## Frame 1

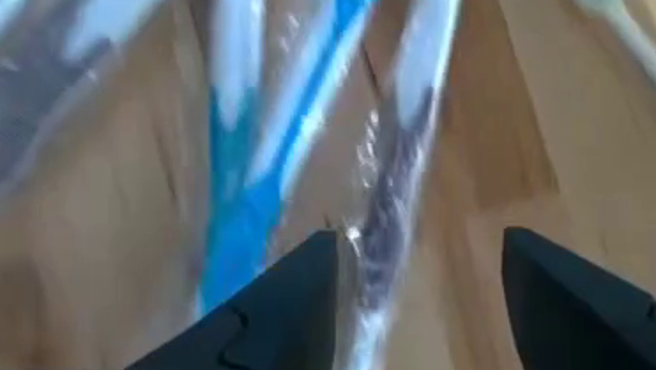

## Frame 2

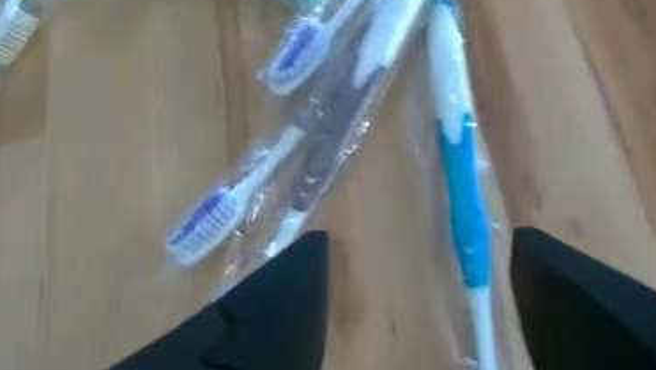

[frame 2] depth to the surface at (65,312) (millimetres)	229
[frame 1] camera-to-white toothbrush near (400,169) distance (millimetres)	157
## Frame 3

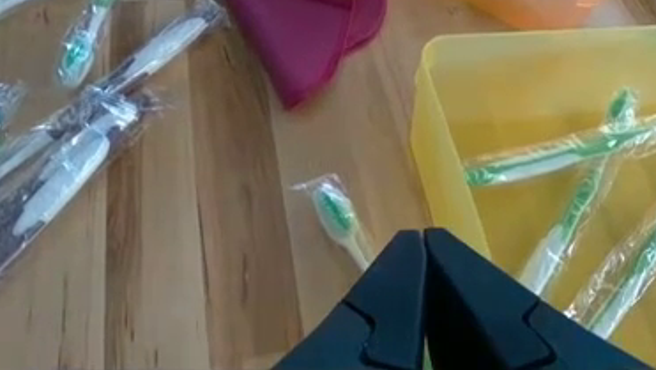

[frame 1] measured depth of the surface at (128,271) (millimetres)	159
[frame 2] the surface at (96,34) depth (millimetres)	269
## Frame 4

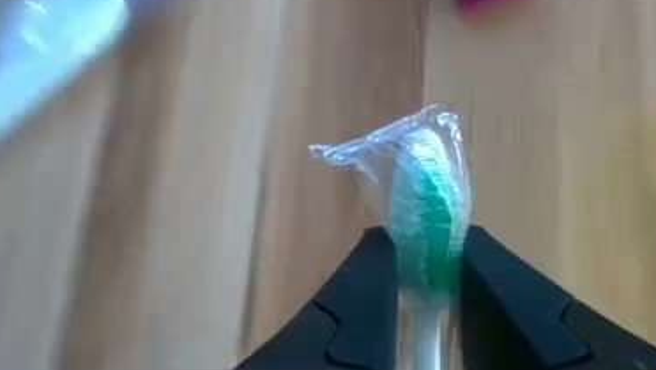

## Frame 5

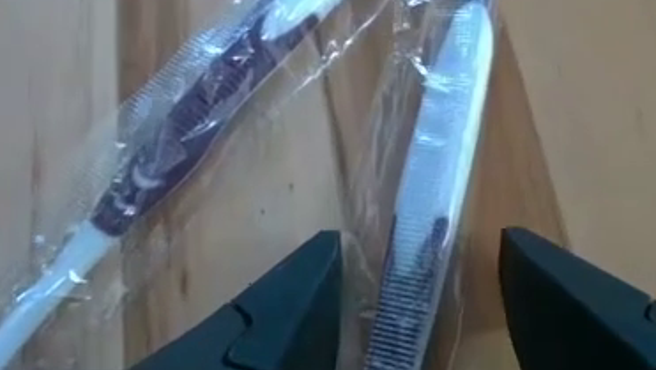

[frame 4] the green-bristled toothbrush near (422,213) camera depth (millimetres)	99
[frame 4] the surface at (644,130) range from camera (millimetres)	171
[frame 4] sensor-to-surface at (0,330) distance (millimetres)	149
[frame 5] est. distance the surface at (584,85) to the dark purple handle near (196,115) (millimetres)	84
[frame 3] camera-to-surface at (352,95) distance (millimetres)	345
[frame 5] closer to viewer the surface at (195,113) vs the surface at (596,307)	surface at (596,307)
